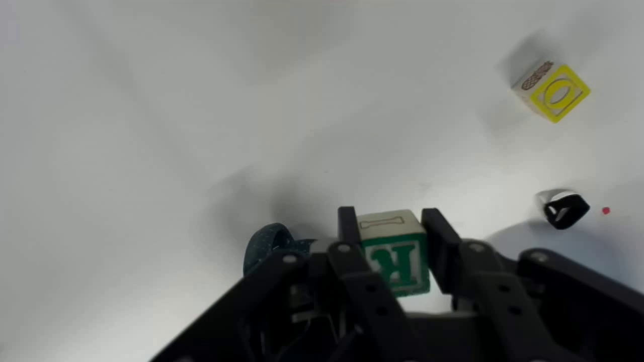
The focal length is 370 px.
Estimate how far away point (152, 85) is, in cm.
29.2
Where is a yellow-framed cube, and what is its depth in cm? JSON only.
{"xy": [560, 94], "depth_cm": 25.4}
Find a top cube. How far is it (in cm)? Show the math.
Location: (397, 267)
Edges: (389, 211), (403, 297)
Size in pixels = sqrt((403 - 389)^2 + (297 - 211)^2) = 87 px
True size ≈ 4.0 cm
Depth = focal length * true size / size in pixels = 370 * 4.0 / 87 = 17.0 cm
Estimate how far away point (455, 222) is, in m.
0.337
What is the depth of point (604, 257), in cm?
34.8
